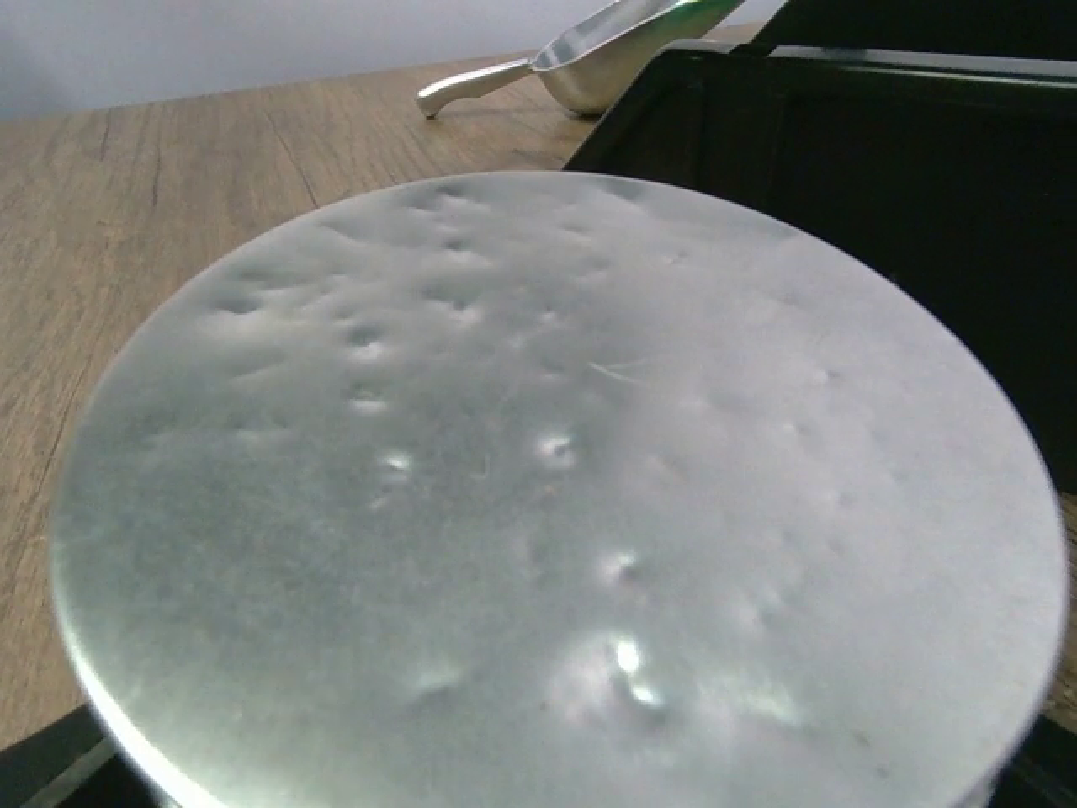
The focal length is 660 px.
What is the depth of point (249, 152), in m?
0.332
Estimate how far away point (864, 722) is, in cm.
4.5
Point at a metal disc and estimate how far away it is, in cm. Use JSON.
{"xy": [502, 489], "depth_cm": 5.7}
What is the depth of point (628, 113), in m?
0.131
